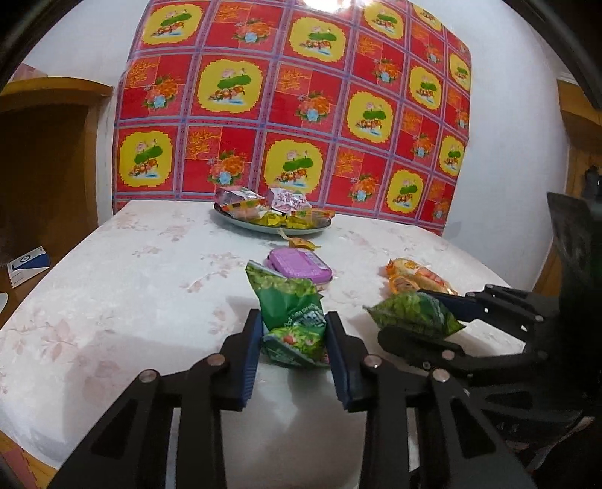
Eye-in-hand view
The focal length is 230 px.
Does point column 408, row 398 appear deeper in the image than the white floral table located at column 132, row 283? Format: JSON Answer: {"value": false}
I want to know how far point column 418, row 201 is from the light green pea snack bag located at column 290, row 313. (Unit: cm) Format: JSON Answer: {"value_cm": 57.0}
what depth is point column 147, row 328 at
(Unit: cm) Format: JSON Answer: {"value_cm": 11.9}
Is it the red patterned cloth located at column 301, row 94 or the dark plate located at column 241, row 222 that's farther from the camera? Format: JSON Answer: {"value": "red patterned cloth"}
I'm wondering how far the red patterned cloth located at column 301, row 94 is from the white floral table located at column 132, row 283. (Unit: cm) Format: JSON Answer: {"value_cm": 41.8}
in the picture how much farther away point column 407, row 194 is than point column 277, row 317
(Unit: cm) Format: JSON Answer: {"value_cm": 40.3}
What's the z-distance of the light green pea snack bag located at column 290, row 313 from the camera, in cm? Format: JSON Answer: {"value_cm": 11.8}
